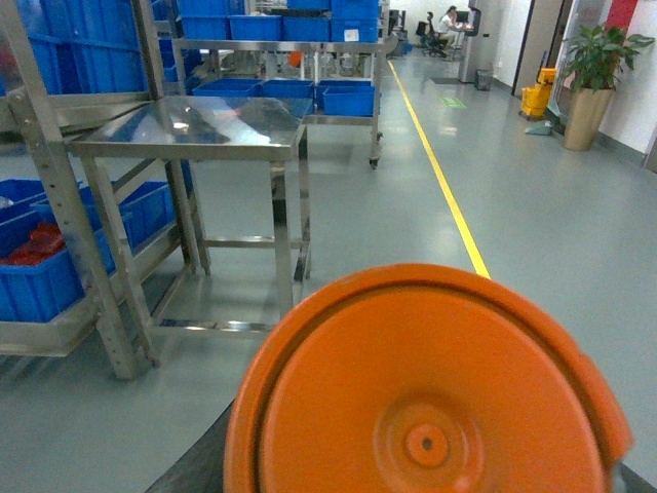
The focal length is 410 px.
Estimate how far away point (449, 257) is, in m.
2.108
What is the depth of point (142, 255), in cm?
150.6
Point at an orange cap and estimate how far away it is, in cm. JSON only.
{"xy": [431, 390], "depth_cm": 8.0}
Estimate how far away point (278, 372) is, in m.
0.077
